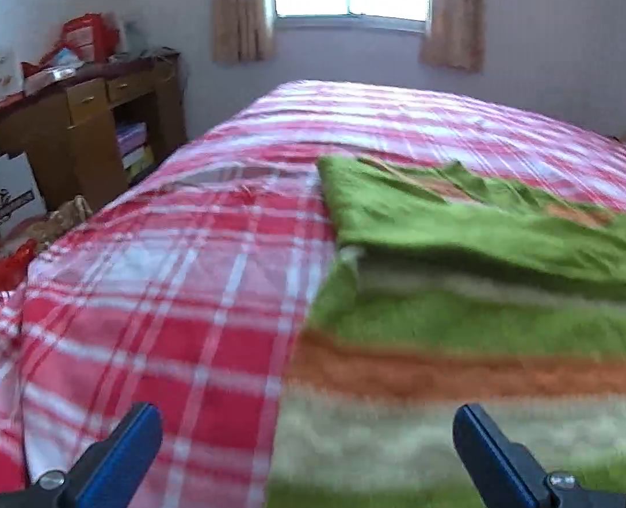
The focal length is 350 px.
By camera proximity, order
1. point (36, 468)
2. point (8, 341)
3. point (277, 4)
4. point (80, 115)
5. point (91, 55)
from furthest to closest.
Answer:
point (277, 4), point (91, 55), point (80, 115), point (8, 341), point (36, 468)

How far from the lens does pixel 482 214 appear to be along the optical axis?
30.5cm

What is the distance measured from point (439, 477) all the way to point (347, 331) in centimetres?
8.8

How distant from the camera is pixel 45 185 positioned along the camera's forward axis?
125.8 centimetres

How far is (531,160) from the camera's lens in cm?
50.9

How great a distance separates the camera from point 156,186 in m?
0.36

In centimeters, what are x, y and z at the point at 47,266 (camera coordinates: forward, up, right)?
(25.1, -0.2, -23.8)

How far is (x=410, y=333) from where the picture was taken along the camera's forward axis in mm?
184

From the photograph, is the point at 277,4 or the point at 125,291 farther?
the point at 277,4

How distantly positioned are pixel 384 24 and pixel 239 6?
0.86 metres

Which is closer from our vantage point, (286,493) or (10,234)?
(286,493)

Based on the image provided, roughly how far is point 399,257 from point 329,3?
7.274ft

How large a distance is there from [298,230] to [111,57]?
2148 mm

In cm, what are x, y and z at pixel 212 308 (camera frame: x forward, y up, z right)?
(20.3, -3.2, -6.1)

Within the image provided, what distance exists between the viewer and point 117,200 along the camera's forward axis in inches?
14.35

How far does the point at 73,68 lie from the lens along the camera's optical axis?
3.751 ft

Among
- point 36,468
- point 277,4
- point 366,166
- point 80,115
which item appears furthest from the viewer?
point 277,4

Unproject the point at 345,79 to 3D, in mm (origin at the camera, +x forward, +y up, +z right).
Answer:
(1989, 1089, 203)

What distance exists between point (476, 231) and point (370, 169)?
0.12 meters

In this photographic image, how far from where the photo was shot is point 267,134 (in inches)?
20.96

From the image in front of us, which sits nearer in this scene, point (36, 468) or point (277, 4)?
point (36, 468)

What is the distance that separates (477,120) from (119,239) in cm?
80.7

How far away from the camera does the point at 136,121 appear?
1810 mm
